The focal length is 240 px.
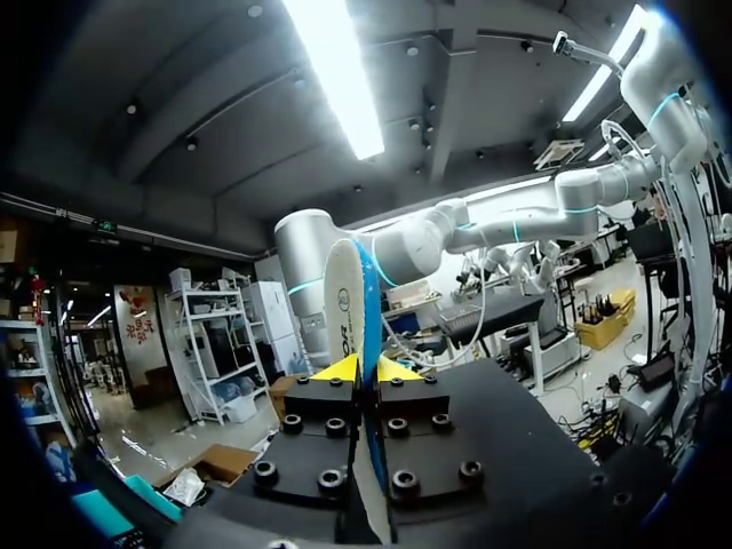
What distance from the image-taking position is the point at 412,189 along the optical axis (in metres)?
4.668

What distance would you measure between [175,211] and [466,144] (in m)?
5.106

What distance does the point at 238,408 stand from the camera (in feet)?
7.602

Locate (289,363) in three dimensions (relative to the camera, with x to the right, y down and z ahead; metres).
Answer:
(-1.428, 1.729, 4.011)

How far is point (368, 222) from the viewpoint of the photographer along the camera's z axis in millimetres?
4935

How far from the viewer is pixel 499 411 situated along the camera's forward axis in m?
0.423

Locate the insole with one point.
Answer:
[355,303]

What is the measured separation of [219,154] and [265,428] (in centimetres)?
344.3

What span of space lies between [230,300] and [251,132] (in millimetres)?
2616

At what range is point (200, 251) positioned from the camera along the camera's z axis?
11.234 feet

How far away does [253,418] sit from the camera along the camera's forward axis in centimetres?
234.8

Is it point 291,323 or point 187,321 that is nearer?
point 187,321

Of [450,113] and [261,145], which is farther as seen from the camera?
[261,145]

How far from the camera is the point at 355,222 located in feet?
15.842

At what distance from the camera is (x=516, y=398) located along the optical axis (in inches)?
17.26

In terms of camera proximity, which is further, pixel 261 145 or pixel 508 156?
pixel 508 156

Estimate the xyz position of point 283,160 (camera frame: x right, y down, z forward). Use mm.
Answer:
(-1295, -1637, 3262)

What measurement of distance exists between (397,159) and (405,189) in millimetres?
781
